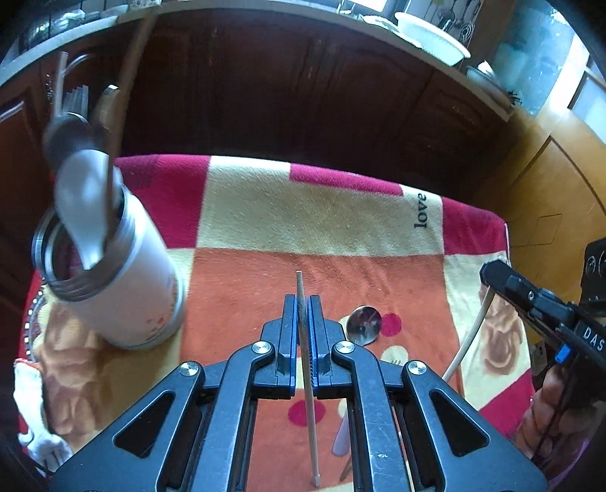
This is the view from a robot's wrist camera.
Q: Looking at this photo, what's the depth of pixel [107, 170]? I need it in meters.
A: 0.100 meters
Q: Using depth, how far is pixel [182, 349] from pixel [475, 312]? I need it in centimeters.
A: 40.5 centimeters
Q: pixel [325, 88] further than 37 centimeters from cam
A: yes
